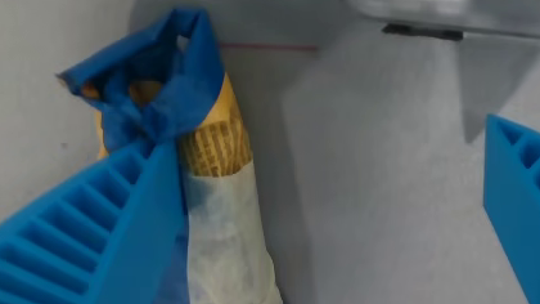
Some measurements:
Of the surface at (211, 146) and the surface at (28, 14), the surface at (211, 146) is higher.
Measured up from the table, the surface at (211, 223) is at 3.5cm.
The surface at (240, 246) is 3.3cm above the table.
